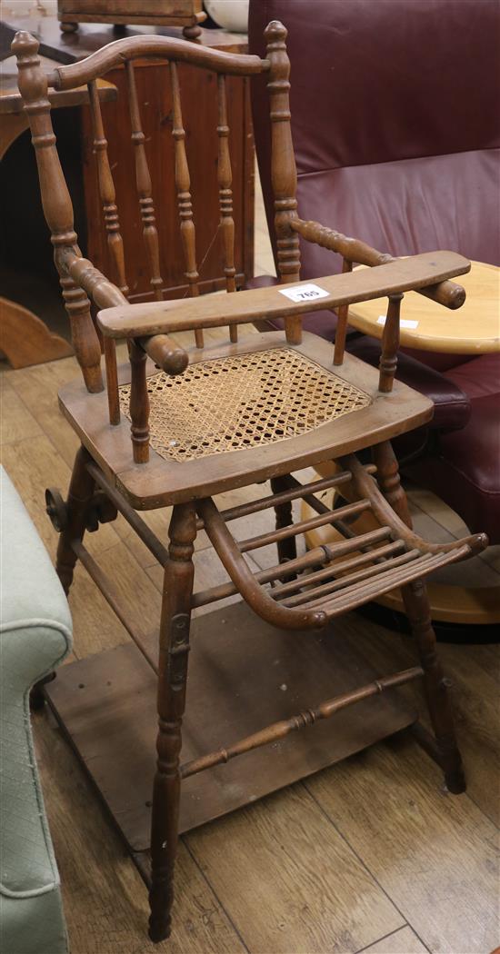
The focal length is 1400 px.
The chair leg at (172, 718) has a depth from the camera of one hundred fifty-nine centimetres.
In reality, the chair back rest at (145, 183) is thirty-six centimetres wide.
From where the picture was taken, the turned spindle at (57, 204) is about one hundred sixty-four centimetres away.
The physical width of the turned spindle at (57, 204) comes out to three centimetres.
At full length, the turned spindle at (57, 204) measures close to forty-three centimetres.
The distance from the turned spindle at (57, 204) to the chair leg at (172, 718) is sixty-one centimetres.
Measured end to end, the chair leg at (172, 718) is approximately forty-nine centimetres.
